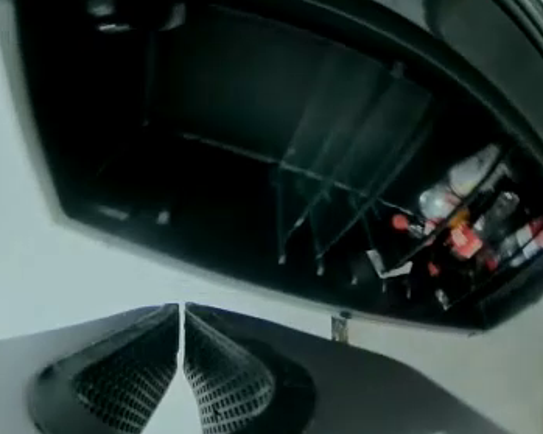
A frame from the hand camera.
### At what distance from the camera does the spot at (x=294, y=218) appear? Roughly is fine.
0.45 meters.

### The shelf at (x=339, y=162) closer than the spot at (x=125, y=235)?
No.

### Tell me the distance between the shelf at (x=339, y=162) and the spot at (x=125, y=235). Roughly is fine.
Estimated: 0.46 meters.

### Find the distance between the spot at (x=358, y=162) and the spot at (x=294, y=218). Roughly is fine.
Just about 0.21 meters.

### Estimate, in the real 3D scene, the distance from the spot at (x=353, y=227) to the spot at (x=327, y=139). Roughly is fine.
I'd say 0.19 meters.

### Where along the depth axis is the spot at (x=353, y=227), counting from the camera? Roughly is fine.
Close to 0.50 meters.

### Checking: how far is the spot at (x=367, y=213) from the spot at (x=374, y=209)? Roughly is fine.
Approximately 0.03 meters.

